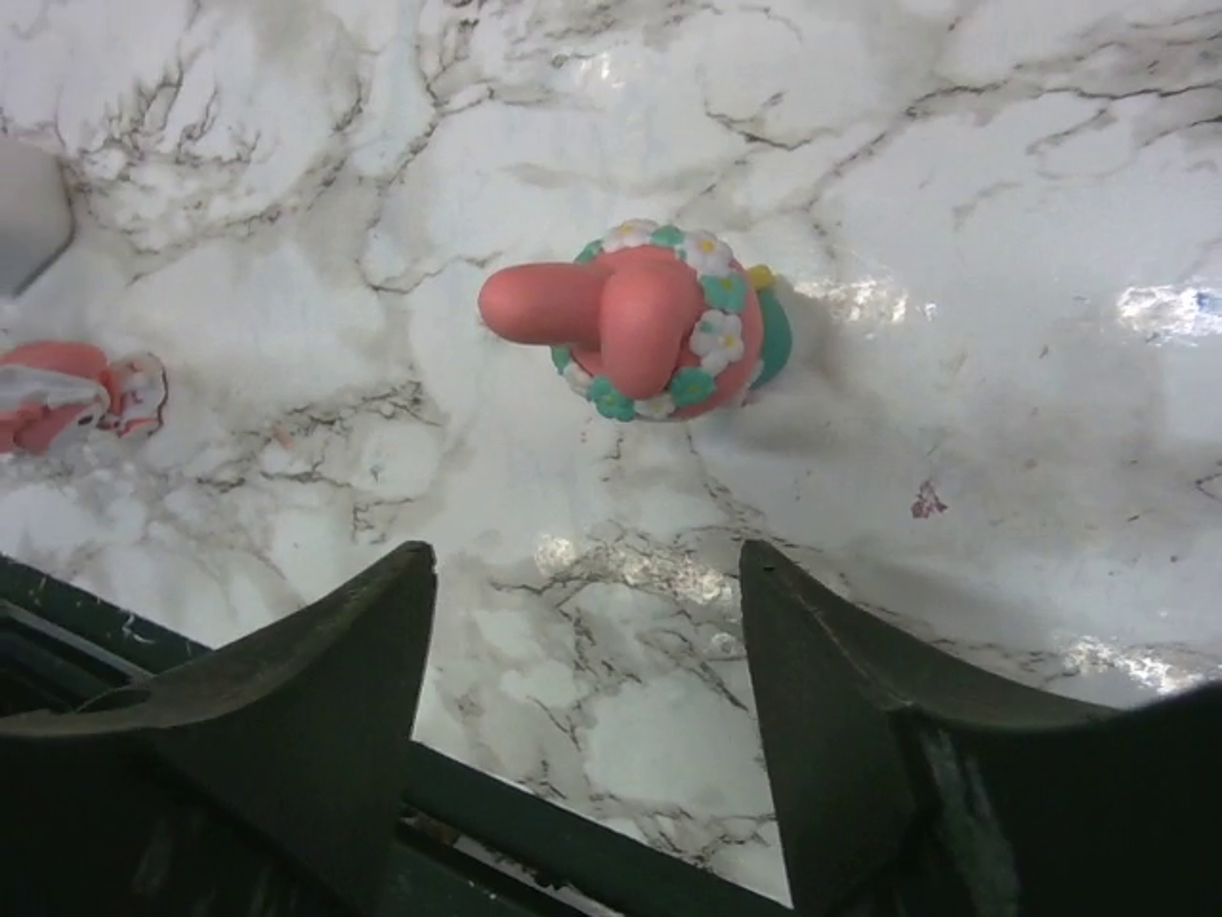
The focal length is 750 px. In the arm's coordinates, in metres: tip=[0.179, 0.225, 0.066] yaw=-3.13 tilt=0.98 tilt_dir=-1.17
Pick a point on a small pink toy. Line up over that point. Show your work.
Small pink toy: at (62, 390)
Where the gripper would land: (696, 536)
Gap right in the picture ≈ -0.223 m
Gap up in the picture ≈ 0.049 m
Picture right, in the arm's axes = (cos(yaw), sin(yaw)) = (cos(-3.13), sin(-3.13)) = (-1.000, -0.012)
Picture up, in the arm's axes = (-sin(yaw), cos(yaw)) = (0.012, -1.000)
Move = gap right × picture right + gap up × picture up = -0.223 × (-1.000, -0.012) + 0.049 × (0.012, -1.000) = (0.224, -0.046) m
New position = tip + move = (0.179, 0.225) + (0.224, -0.046) = (0.403, 0.179) m
Distance to move = √(0.224² + (-0.046)²) = 0.229 m
Already lined up (within 0.02 m)? 0.229 ≥ 0.02, so no
